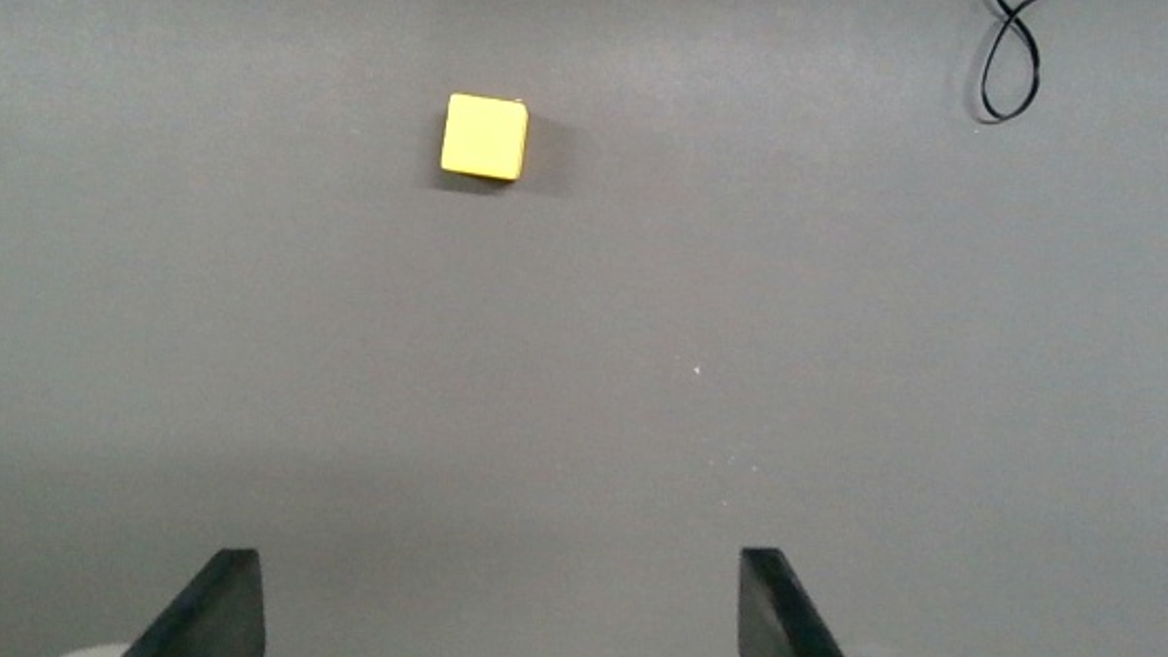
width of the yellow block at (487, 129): 5.4 cm.
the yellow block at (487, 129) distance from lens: 53.6 cm.
